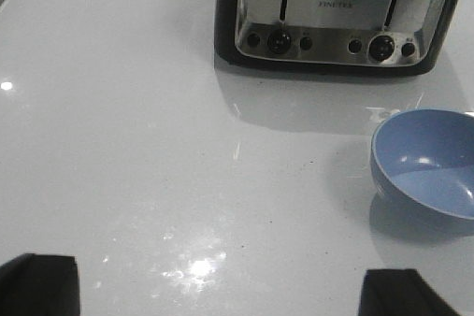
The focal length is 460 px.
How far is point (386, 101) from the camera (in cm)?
53.9
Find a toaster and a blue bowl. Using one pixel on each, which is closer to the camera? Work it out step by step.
Toaster: at (365, 29), depth ≈ 51.6 cm
Blue bowl: at (452, 172), depth ≈ 45.0 cm
Depths: 45.0 < 51.6
Answer: blue bowl
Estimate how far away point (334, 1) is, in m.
0.496
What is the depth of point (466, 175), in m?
0.443
